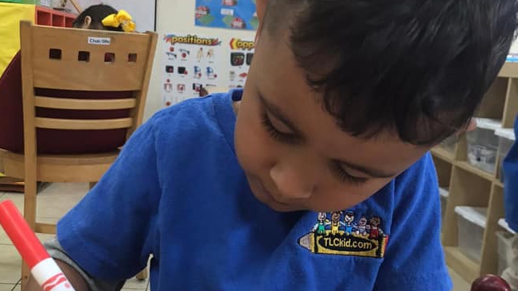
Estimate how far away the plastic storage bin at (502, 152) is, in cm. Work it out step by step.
Edge pixels: (501, 127), (501, 181)
Real span ≈ 20.8 cm
Apparent span = 181 − 127 = 54 px
Focal length ≈ 590 px
Depth = focal length × real span / apparent span = 590 × 20.8 / 54 = 227.3 cm
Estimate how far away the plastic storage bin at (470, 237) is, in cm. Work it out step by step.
Edge pixels: (470, 206), (470, 259)
Real span ≈ 23.8 cm
Apparent span = 259 − 206 = 53 px
Depth = focal length × real span / apparent span = 590 × 23.8 / 53 = 264.9 cm
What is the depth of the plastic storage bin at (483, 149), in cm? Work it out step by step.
Edge pixels: (485, 118), (481, 170)
Real span ≈ 21.9 cm
Apparent span = √((485 − 481)² + (170 − 118)²) = 52 px
Depth = focal length × real span / apparent span = 590 × 21.9 / 52 = 248.5 cm
